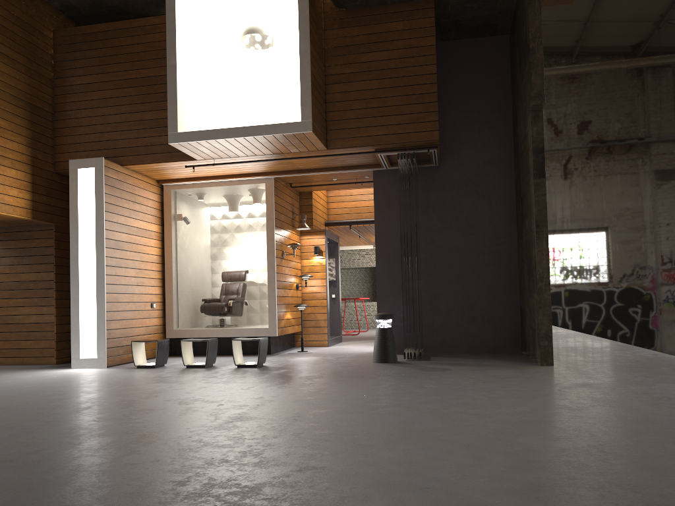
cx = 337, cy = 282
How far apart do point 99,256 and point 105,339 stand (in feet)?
3.98

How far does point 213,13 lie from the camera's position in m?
9.25

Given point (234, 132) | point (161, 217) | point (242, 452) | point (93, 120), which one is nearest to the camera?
point (242, 452)

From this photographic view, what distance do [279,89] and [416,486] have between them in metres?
7.99

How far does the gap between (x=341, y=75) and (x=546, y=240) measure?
374 cm

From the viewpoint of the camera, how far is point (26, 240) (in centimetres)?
933

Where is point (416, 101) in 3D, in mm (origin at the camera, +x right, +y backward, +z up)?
(1105, -8192, 2541)

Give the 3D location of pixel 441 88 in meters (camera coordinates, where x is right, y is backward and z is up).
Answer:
(1.70, -9.54, 3.16)

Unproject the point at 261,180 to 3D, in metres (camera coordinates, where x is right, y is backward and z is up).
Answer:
(-1.29, -9.92, 1.73)

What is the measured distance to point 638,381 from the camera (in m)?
5.66

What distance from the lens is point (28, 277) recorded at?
930cm

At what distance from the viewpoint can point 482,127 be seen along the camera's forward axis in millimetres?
9385

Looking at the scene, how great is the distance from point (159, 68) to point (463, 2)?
4.64 metres

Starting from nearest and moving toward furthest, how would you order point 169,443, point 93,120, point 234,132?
point 169,443
point 234,132
point 93,120

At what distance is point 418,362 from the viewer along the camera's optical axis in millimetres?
8098

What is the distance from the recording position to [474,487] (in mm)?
2604

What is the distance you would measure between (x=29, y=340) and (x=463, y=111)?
25.8ft

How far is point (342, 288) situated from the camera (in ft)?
66.5

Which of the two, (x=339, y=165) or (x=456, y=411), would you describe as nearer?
(x=456, y=411)

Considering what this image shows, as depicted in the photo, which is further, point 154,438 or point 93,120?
point 93,120

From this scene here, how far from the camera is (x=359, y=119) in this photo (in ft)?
27.4

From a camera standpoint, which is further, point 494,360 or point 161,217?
point 161,217

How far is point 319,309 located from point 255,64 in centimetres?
461
